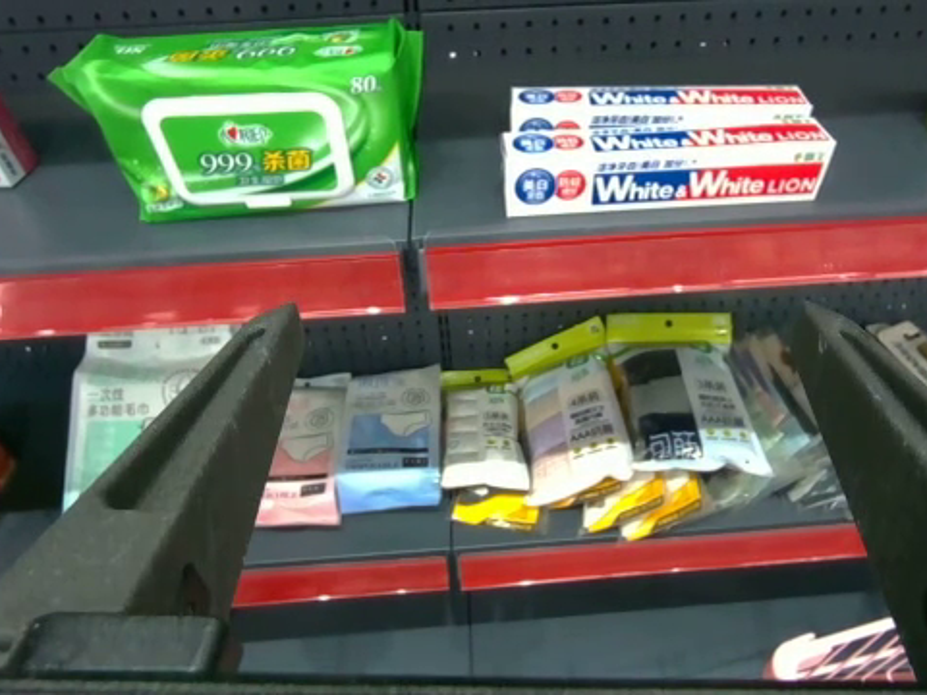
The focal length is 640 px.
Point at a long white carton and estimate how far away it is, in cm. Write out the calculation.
Position in the image: (576, 172)
Endpoints: (504, 175), (830, 158)
Apparent span = sqrt((830 - 504)^2 + (175 - 158)^2) = 326 px
True span: about 20.0 cm
Distance = focal length * true span / apparent span = 640 * 20.0 / 326 = 39.3 cm
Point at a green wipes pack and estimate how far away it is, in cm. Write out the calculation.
Position in the image: (257, 118)
Endpoints: (104, 129), (416, 113)
Apparent span = sqrt((416 - 104)^2 + (129 - 113)^2) = 312 px
True span: about 18.1 cm
Distance = focal length * true span / apparent span = 640 * 18.1 / 312 = 37.1 cm
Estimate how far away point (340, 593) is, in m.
0.70
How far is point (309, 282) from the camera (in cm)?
39.2
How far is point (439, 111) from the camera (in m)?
0.54
